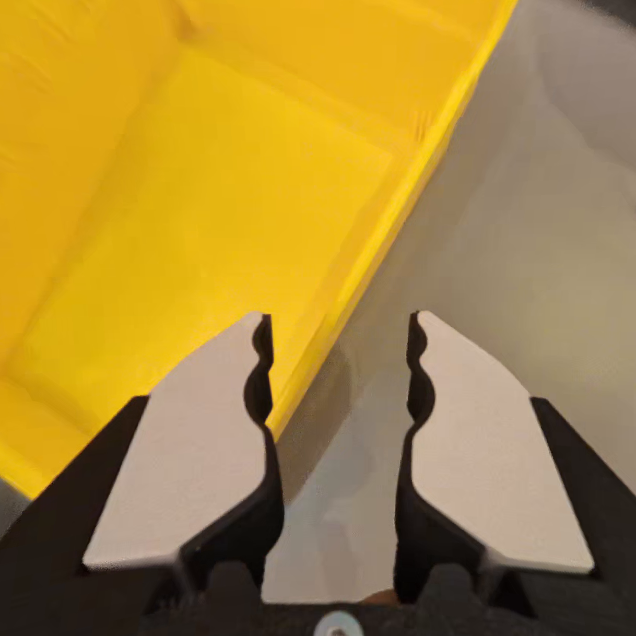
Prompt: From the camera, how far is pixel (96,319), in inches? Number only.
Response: 11.2

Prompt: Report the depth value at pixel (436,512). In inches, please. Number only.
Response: 2.5

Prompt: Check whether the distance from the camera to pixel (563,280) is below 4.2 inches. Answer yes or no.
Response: No

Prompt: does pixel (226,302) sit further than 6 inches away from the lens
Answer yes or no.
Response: Yes

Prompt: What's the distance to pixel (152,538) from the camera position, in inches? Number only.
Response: 2.5

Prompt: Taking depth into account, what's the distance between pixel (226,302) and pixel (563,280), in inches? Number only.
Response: 7.7

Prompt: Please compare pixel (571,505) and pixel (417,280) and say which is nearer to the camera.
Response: pixel (571,505)

